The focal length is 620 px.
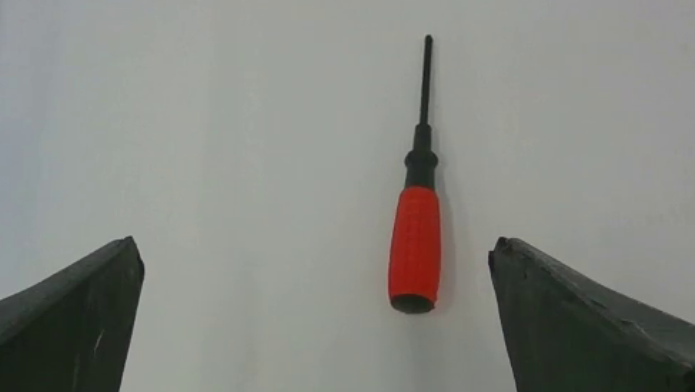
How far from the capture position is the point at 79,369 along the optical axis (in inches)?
4.33

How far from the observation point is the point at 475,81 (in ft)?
1.12

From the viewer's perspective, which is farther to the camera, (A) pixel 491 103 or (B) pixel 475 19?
(B) pixel 475 19

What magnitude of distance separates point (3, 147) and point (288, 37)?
191 mm

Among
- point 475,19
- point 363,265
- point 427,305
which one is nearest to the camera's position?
point 427,305

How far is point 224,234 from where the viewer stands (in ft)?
1.05

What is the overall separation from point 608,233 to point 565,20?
0.13m

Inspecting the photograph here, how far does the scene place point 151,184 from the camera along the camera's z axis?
0.34 m

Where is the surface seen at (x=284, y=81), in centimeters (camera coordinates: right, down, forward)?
(-3.7, -6.8, 36.3)

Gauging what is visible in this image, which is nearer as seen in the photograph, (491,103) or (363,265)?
(363,265)

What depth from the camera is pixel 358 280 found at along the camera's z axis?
296 mm

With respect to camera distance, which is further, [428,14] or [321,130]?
[428,14]

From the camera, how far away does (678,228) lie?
0.928ft

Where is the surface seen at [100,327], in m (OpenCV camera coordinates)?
(-0.049, 0.026, 0.120)

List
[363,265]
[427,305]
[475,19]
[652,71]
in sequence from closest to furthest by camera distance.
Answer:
[427,305], [363,265], [652,71], [475,19]

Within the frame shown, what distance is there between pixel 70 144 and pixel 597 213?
29.7 cm

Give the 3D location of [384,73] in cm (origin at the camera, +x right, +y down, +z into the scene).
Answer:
(2.1, -7.0, 35.4)

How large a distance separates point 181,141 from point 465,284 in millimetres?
180

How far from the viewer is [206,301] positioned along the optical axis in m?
0.30

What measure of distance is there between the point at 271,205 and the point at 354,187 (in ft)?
0.15

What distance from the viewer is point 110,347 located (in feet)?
0.41

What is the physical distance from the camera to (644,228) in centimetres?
28.5

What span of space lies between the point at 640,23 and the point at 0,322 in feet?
1.15
